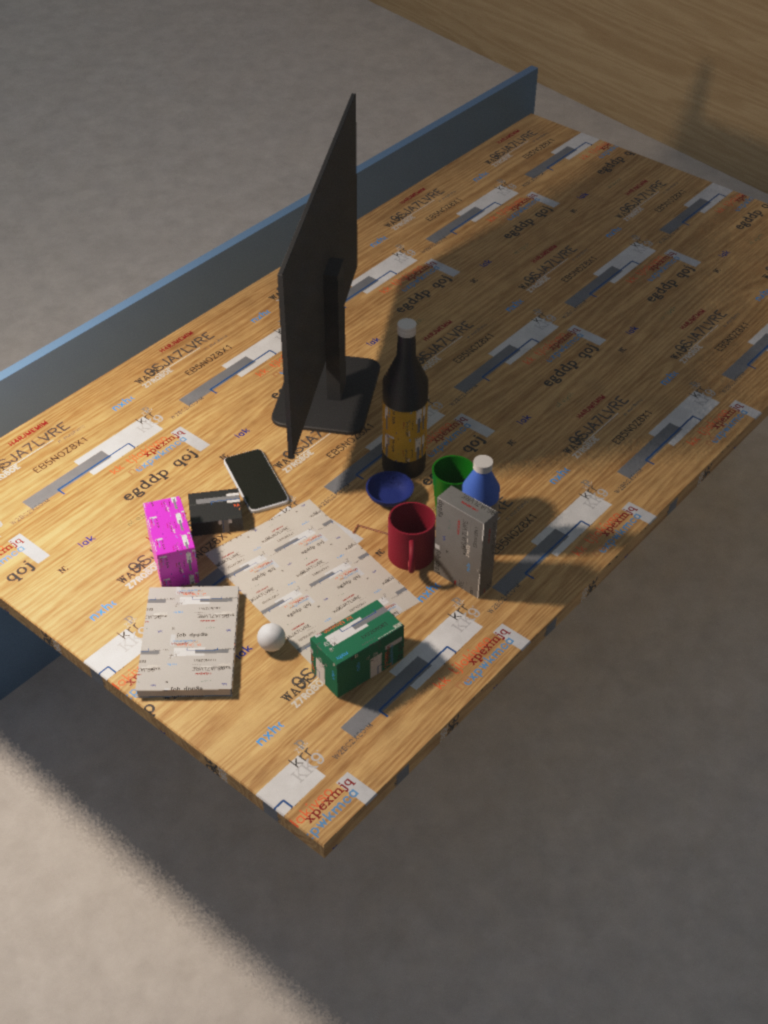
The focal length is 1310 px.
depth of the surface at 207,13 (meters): 5.08
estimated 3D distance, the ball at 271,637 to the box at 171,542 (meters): 0.23
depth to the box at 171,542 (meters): 2.03
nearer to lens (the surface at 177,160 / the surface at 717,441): surface at 717,441
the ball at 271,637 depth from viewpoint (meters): 1.95
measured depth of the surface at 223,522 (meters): 2.15
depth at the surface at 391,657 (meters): 1.95
